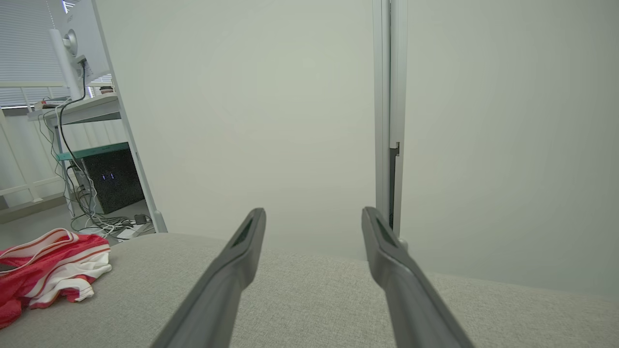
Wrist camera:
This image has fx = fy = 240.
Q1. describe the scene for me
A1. The gripper's two grey fingers point out over a textured light grey surface, with a crumpled red and white cloth on the left. Plain pale panels stand behind it, with a narrow vertical gap between them. At the far left there's a desk with a monitor, tangled cables and a dark box underneath.

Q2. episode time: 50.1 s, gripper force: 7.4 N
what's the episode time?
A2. 50.1 s

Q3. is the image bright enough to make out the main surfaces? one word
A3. Yes

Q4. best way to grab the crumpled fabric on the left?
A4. Pinch a raised fold and lift.

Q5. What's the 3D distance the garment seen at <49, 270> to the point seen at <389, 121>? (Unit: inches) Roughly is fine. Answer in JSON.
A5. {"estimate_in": 26}

